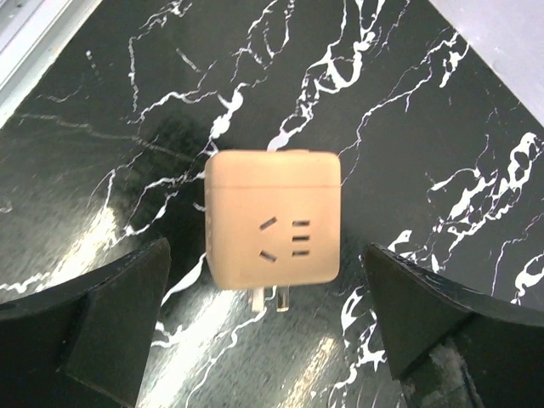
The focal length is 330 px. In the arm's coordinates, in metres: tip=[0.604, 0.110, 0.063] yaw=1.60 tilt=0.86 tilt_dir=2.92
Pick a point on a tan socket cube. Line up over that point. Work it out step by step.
Tan socket cube: at (273, 201)
Spot straight below the gripper: (268, 250)
Offset right in the picture ≈ -0.002 m
Offset up in the picture ≈ 0.022 m
Picture right, in the arm's axes = (cos(yaw), sin(yaw)) = (cos(1.60), sin(1.60)) = (-0.029, 1.000)
Picture up, in the arm's axes = (-sin(yaw), cos(yaw)) = (-1.000, -0.029)
Move = offset right · picture right + offset up · picture up = -0.002 · (-0.029, 1.000) + 0.022 · (-1.000, -0.029) = (-0.022, -0.003) m
Goal = tip + move = (0.604, 0.110) + (-0.022, -0.003) = (0.582, 0.107) m
Length of the move = √((-0.022)² + (-0.003)²) = 0.022 m
Already lined up (within 0.02 m)? 0.022 ≥ 0.02, so no
